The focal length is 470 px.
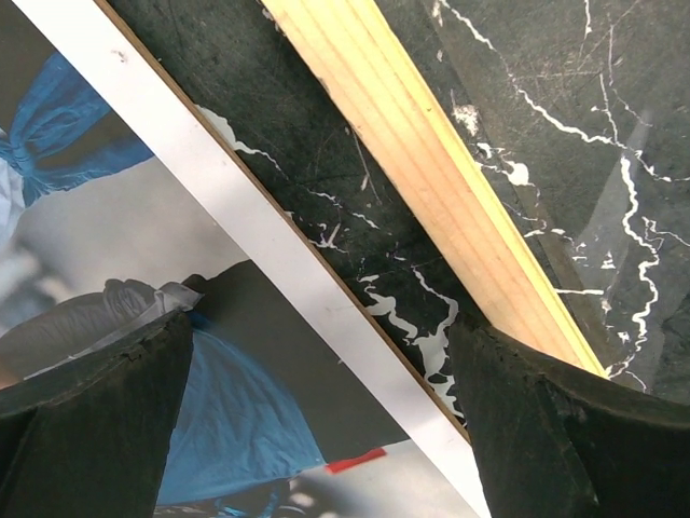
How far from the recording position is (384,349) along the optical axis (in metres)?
0.151

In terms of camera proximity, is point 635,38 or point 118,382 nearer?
point 118,382

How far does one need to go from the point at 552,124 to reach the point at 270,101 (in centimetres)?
7.5

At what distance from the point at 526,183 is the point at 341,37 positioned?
0.213 ft

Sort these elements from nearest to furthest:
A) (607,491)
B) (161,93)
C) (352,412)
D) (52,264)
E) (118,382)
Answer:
1. (607,491)
2. (118,382)
3. (161,93)
4. (52,264)
5. (352,412)

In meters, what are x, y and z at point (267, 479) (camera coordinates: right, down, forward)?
(-0.030, 0.086, 0.179)

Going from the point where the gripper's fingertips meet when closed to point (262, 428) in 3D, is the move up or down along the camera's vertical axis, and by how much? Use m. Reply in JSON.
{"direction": "down", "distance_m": 0.043}

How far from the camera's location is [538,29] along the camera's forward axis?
11.6 cm

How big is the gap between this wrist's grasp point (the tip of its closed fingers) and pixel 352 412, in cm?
3.9

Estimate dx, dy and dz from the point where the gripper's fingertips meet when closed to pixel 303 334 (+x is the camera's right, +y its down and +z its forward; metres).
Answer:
(-0.005, 0.005, 0.001)

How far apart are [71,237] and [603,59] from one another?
154 millimetres

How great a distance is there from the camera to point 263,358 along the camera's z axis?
0.505ft

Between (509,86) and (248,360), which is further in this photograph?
(248,360)

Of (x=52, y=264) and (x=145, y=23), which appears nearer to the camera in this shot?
(x=145, y=23)

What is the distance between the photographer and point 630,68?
12.0 centimetres

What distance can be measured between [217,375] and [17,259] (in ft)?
0.235

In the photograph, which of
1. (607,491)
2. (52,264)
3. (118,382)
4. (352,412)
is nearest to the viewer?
(607,491)

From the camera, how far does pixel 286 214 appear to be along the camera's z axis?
0.135 meters

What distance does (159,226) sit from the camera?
133mm

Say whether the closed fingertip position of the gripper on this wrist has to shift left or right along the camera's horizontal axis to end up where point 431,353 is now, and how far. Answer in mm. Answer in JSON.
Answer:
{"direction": "right", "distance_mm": 38}

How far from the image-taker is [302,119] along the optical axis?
0.409 feet

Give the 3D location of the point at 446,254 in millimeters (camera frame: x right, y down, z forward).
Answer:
(28, -1, 132)

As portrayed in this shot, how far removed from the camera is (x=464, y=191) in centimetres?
12.4

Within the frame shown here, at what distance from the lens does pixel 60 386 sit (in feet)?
0.272

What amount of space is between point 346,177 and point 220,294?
5.3 cm

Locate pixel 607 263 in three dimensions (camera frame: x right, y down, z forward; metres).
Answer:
(0.080, 0.002, 0.144)

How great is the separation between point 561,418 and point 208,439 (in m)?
0.131
